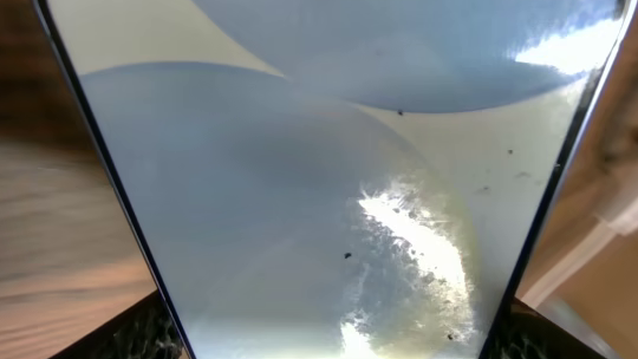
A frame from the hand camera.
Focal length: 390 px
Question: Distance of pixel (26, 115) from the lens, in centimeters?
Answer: 7.9 centimeters

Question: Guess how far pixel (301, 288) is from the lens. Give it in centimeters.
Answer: 8.4 centimeters

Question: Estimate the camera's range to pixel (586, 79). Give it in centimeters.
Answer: 5.5 centimeters

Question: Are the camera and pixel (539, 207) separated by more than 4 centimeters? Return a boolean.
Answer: true

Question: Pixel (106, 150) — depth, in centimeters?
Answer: 6.7 centimeters

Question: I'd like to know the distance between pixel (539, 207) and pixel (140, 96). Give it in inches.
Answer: 2.8 inches

